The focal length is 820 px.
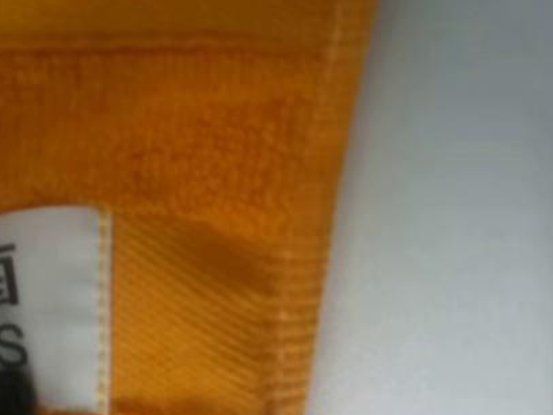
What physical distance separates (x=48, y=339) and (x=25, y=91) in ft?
0.117

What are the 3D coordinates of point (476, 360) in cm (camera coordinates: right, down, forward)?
(3.0, 2.3, 12.6)

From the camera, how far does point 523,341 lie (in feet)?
0.410

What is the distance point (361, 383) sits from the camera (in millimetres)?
126

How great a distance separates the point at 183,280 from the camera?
0.114 meters

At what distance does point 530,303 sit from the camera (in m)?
0.123

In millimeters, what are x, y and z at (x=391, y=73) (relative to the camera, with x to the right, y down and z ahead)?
(16, -18, 113)

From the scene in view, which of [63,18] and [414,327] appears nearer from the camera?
[63,18]

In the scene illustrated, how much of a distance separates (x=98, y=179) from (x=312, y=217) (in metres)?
0.030

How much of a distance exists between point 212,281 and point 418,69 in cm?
4.1

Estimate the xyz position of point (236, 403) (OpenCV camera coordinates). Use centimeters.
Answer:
(-0.6, 2.8, 11.7)

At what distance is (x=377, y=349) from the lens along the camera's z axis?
0.125 metres

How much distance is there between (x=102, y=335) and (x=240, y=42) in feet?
0.148

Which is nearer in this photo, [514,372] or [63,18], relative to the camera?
[63,18]

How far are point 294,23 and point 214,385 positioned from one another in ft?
0.167

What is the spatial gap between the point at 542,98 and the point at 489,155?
10 mm

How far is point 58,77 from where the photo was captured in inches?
4.08

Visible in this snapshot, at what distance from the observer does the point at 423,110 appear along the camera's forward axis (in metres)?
0.115

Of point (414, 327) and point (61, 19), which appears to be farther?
point (414, 327)

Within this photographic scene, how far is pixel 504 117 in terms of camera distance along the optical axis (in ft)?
0.379

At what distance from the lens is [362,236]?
120mm
